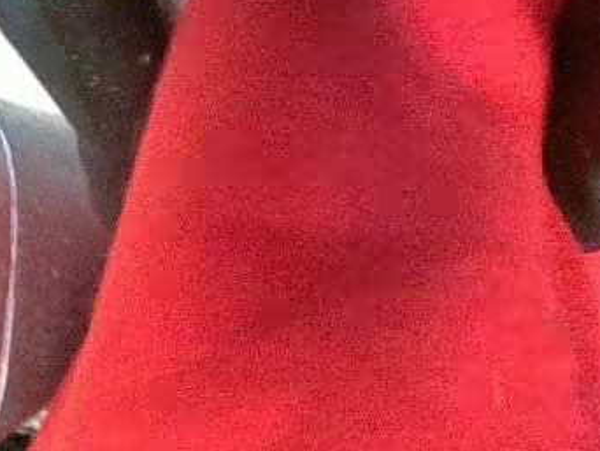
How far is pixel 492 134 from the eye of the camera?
0.232ft

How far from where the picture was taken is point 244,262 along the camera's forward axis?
2.53 inches

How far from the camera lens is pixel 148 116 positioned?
69 mm

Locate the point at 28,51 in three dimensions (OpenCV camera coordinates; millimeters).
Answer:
(-24, -15, 62)

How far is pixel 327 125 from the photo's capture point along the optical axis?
6.7 centimetres

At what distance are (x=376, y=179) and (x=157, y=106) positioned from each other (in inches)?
0.86

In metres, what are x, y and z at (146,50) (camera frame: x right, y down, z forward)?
(-0.014, -0.016, 0.065)

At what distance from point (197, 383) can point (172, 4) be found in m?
0.035

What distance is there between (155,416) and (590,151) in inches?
2.00

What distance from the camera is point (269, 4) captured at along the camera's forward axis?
66 millimetres

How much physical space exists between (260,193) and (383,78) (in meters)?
0.017

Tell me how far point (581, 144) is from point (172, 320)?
4.5cm

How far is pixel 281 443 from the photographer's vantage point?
2.41 inches

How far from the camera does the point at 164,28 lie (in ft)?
0.213

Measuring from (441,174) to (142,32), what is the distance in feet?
0.104

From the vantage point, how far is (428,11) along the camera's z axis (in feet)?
0.224

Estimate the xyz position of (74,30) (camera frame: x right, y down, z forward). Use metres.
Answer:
(-0.020, -0.017, 0.061)

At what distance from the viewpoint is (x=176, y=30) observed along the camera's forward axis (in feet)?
0.212
